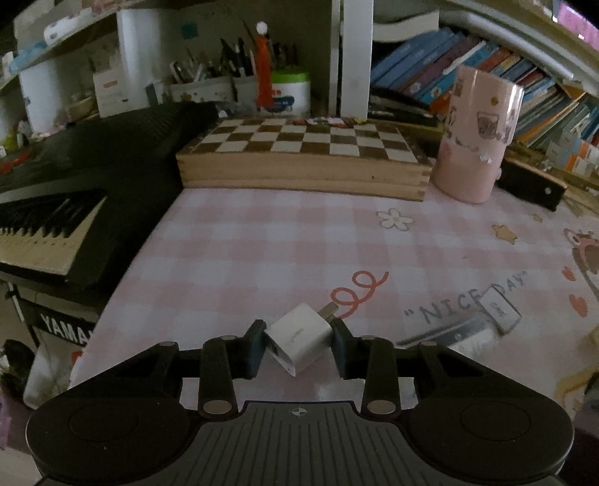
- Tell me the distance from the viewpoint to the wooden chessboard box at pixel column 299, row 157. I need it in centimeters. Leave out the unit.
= 27.7
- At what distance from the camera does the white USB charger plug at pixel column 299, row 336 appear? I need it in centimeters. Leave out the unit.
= 12.9
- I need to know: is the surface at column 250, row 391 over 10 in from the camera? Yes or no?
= no
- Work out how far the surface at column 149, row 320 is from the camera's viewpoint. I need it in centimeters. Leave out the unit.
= 18.5
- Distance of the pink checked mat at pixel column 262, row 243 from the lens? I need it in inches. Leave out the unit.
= 9.7
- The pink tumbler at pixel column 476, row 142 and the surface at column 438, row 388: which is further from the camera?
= pink tumbler at pixel column 476, row 142
